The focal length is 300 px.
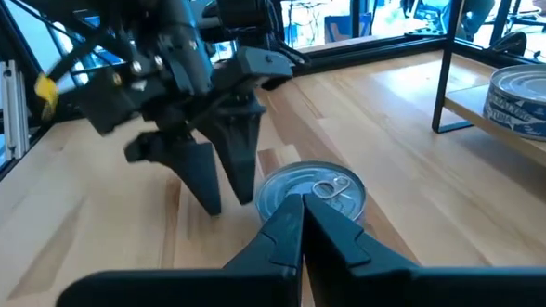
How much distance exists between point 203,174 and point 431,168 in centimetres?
21.8

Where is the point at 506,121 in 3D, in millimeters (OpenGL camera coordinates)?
(193, 26, -244)

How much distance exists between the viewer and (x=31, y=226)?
29.3 centimetres

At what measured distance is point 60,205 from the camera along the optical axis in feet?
1.03

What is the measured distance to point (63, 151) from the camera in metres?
0.42

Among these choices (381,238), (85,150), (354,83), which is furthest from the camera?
(354,83)

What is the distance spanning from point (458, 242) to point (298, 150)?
7.10 inches

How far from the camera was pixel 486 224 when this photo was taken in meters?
0.23

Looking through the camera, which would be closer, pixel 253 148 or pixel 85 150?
pixel 253 148

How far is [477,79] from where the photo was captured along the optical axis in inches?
17.62

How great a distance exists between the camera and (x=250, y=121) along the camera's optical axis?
0.797 ft

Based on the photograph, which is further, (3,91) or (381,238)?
(3,91)

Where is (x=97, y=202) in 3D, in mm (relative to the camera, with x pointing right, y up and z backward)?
(-181, -51, -311)

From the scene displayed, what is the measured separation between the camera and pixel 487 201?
0.24m

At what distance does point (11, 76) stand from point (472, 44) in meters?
0.75

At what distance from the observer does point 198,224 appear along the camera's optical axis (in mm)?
266

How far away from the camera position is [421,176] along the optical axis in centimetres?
28.2

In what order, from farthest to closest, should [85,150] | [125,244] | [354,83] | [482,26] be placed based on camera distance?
[482,26] > [354,83] > [85,150] > [125,244]

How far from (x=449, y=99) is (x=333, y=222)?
0.29 metres

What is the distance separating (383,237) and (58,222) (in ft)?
0.99

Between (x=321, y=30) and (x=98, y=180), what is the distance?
292.9 centimetres

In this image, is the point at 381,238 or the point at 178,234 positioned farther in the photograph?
the point at 178,234

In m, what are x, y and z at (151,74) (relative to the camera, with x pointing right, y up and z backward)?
(-0.084, 0.054, -0.209)
